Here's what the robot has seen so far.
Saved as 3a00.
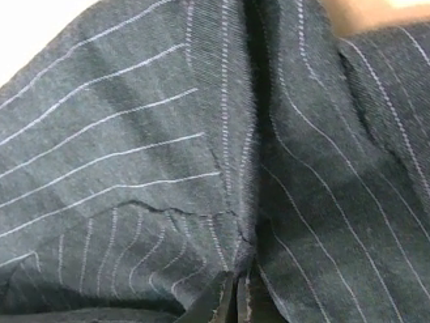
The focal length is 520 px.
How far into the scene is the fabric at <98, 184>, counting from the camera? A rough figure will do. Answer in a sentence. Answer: It's 19cm away.
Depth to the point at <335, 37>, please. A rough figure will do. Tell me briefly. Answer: Roughly 13cm.
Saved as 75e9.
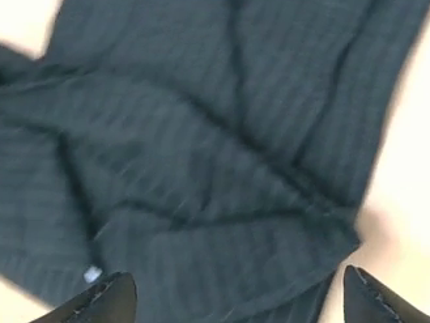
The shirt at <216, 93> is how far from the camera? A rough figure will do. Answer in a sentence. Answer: It's 35cm away.
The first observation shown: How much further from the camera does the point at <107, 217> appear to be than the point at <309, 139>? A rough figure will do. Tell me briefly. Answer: About 6cm further away.
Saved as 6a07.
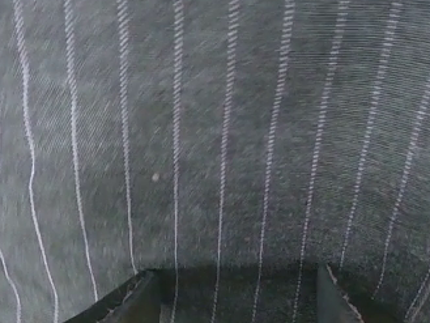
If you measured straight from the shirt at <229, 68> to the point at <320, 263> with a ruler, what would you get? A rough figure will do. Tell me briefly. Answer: Just about 6cm.
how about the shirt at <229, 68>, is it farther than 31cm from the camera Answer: no
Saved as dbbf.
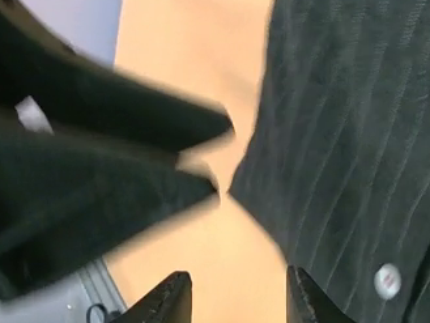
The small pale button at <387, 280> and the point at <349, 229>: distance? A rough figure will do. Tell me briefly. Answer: Around 4cm.
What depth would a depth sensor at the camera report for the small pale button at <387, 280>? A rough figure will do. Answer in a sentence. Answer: Its depth is about 23cm.
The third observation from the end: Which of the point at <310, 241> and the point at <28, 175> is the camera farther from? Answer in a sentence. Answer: The farther one is the point at <28, 175>.
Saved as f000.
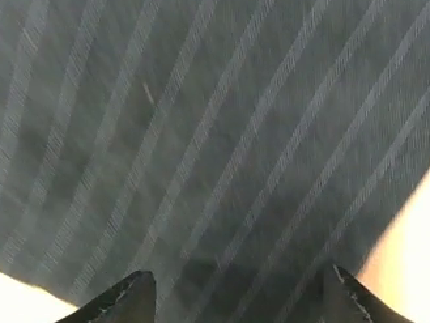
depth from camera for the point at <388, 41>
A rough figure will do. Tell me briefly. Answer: Looks like 14cm.
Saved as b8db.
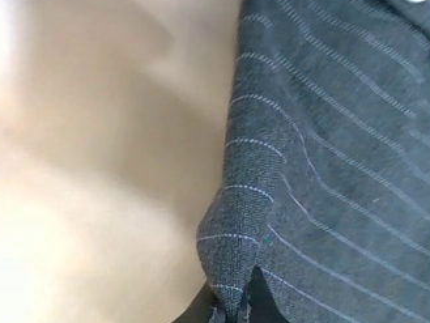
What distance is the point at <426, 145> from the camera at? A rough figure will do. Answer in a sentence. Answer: I'd say 22cm.
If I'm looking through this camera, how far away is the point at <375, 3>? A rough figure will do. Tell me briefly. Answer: Close to 22cm.
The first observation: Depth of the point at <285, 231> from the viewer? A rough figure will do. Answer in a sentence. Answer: It's about 15cm away.
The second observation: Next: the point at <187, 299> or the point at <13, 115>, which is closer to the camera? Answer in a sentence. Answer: It looks like the point at <187, 299> is nearer.
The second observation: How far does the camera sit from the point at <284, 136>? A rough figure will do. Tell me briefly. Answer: 33cm from the camera.
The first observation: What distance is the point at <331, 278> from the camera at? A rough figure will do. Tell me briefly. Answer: About 15cm from the camera.
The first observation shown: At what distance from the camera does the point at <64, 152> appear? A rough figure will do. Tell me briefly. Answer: Somewhere near 19cm.
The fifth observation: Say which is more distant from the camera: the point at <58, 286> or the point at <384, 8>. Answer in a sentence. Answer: The point at <58, 286> sits farther back.
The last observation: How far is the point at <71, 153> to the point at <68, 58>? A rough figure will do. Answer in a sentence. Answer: I'd say 4cm.
